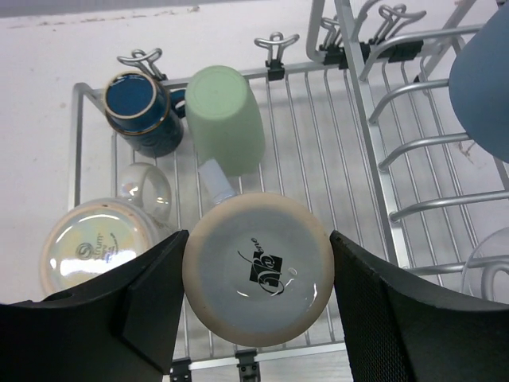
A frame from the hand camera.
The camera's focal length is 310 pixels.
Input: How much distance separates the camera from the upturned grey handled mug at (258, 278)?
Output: Roughly 13.8 cm.
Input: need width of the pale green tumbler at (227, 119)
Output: Around 6.4 cm across.
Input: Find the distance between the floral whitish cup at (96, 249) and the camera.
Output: About 21.5 cm from the camera.
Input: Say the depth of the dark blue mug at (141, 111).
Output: I'd estimate 28.2 cm.
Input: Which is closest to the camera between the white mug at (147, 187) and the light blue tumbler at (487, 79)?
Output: The light blue tumbler, by the look of it.
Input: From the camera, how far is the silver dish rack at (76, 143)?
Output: Estimated at 30.8 cm.
